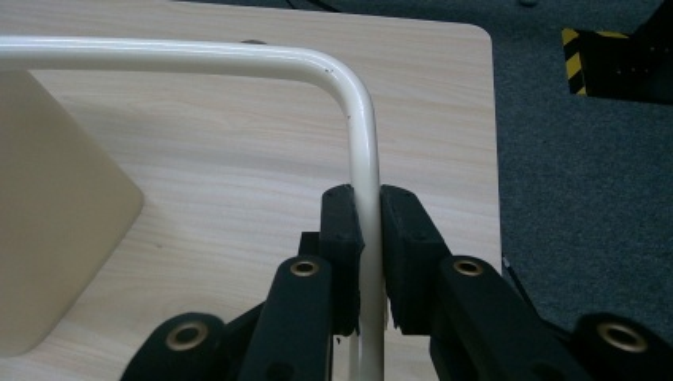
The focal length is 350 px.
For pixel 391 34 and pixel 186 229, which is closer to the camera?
pixel 186 229

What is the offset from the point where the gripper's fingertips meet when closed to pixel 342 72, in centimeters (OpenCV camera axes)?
(-0.7, -4.8, 0.4)

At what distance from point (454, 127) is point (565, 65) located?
1.213m

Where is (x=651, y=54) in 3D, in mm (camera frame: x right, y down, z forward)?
(995, -429, 1077)

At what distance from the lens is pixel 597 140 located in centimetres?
104.6

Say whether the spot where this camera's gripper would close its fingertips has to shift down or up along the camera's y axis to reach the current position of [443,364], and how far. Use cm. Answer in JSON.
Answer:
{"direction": "down", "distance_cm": 2.6}

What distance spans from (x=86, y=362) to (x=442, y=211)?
26.5cm

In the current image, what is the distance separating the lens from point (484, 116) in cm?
30.9

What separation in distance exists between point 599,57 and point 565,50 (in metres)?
0.110

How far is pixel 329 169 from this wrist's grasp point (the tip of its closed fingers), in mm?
178

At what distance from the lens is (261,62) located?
0.124 metres

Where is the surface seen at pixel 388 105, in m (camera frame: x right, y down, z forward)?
(0.049, -0.080, 0.320)

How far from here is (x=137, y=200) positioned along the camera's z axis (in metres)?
0.270

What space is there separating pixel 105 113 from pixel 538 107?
3.964ft

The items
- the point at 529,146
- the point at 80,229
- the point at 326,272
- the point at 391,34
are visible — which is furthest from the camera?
the point at 529,146

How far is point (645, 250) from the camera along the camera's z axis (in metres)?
0.874

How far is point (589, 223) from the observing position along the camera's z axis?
3.009ft

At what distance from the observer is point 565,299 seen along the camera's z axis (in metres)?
0.828

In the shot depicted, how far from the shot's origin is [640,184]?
38.00 inches

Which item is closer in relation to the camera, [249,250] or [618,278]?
[249,250]

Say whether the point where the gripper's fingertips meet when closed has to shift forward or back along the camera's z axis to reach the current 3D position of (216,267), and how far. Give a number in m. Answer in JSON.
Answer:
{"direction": "forward", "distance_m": 0.137}

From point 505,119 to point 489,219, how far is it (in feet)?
3.217

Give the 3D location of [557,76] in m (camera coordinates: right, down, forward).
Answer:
(0.773, -0.396, 1.184)

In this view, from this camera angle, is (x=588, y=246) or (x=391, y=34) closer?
(x=391, y=34)

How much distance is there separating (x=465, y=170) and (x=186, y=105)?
0.867 ft

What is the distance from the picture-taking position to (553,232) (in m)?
0.910

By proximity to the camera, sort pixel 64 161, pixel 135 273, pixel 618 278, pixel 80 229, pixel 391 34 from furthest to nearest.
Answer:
pixel 618 278 → pixel 391 34 → pixel 135 273 → pixel 80 229 → pixel 64 161
